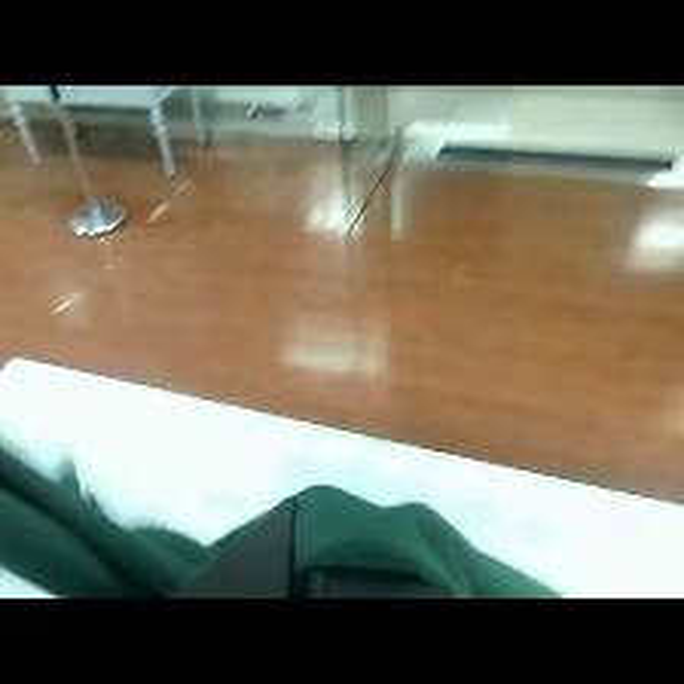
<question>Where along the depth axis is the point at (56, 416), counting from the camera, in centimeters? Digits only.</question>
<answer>102.7</answer>
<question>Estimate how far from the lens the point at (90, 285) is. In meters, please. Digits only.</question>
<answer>1.917</answer>
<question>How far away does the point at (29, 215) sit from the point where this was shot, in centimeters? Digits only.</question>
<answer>226.7</answer>
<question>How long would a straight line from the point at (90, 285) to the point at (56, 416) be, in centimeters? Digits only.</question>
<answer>96.7</answer>
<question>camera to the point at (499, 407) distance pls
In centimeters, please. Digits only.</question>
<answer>134.9</answer>
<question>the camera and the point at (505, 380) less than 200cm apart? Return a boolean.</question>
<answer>true</answer>
